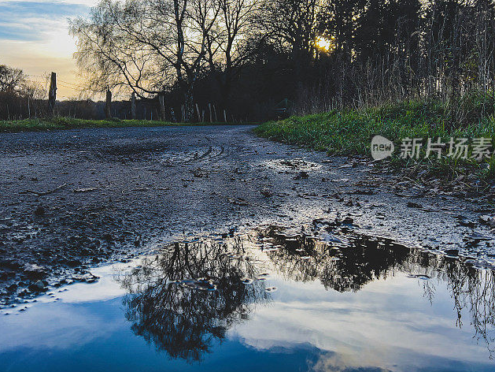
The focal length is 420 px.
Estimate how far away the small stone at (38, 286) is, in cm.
200.6
